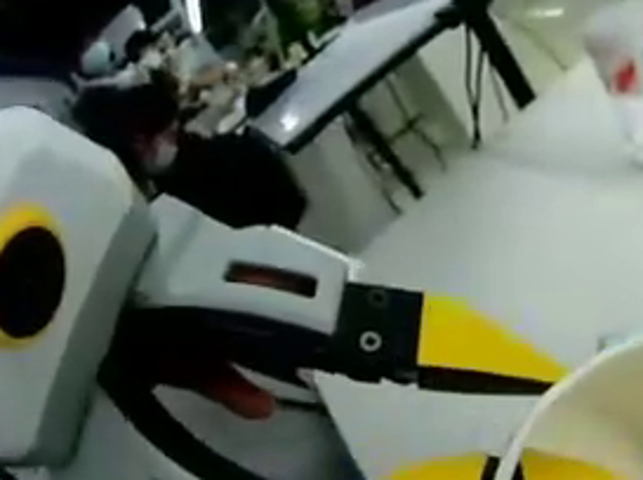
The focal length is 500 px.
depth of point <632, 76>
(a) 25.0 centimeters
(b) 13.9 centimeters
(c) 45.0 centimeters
(a) 25.0 centimeters
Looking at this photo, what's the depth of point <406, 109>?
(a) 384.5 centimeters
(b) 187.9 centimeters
(b) 187.9 centimeters
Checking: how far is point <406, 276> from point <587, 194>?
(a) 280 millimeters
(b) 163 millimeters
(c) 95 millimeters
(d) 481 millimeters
(b) 163 millimeters
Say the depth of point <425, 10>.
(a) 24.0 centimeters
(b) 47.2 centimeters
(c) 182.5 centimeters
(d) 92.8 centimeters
(b) 47.2 centimeters
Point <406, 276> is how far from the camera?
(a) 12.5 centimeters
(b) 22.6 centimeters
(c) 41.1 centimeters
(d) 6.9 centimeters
(c) 41.1 centimeters
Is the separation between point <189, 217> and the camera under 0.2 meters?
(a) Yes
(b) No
(a) Yes
